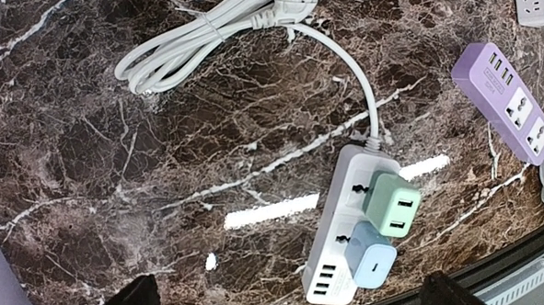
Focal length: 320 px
If a crop box centered on the white power strip seen at (328,282) were slid until it was centered on the purple power strip seen at (483,73), would it slide right or left?
1: right 2: left
-> 1: right
Which has less clearance from the photo's top edge, the plug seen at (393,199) or the purple power strip seen at (483,73)?
1: the plug 2: the purple power strip
-> 2: the purple power strip
If the image were rotated 180 degrees, which side of the plug would the purple power strip seen at (483,73) be on, right or left?
1: right 2: left
-> 2: left
Could the gripper sweep through the whole right half of the photo and hit the plug?
1: no 2: yes
-> 2: yes
